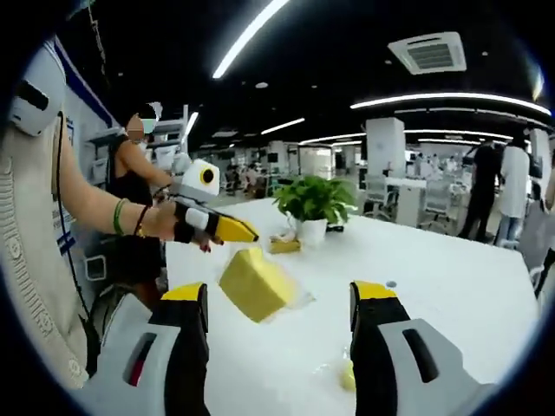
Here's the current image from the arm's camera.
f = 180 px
The yellow block at <253, 282> sits 192 mm from the camera.
The point at <388, 219> lies at roughly 3028 mm from the camera.
The picture puts the point at <239, 266> at a depth of 204 mm.
The distance from the camera to the point at <419, 110> is 3512 mm.
The point at <283, 324> is at a depth of 395 mm.
The point at <258, 163> and the point at <320, 339> differ in depth, and the closer of them is the point at <320, 339>.
